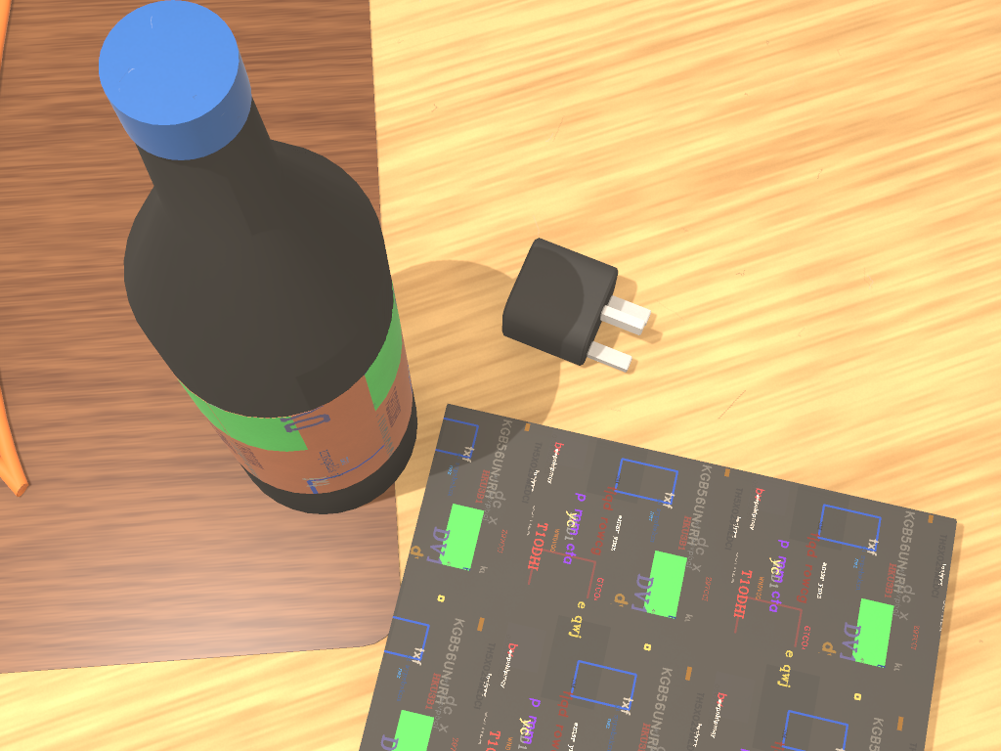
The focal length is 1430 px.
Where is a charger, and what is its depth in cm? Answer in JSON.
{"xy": [569, 306], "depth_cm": 57.4}
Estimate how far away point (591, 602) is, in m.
0.56
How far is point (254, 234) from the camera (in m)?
0.36
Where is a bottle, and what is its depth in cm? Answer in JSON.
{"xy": [258, 271], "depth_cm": 37.2}
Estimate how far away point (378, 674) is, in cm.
54.9
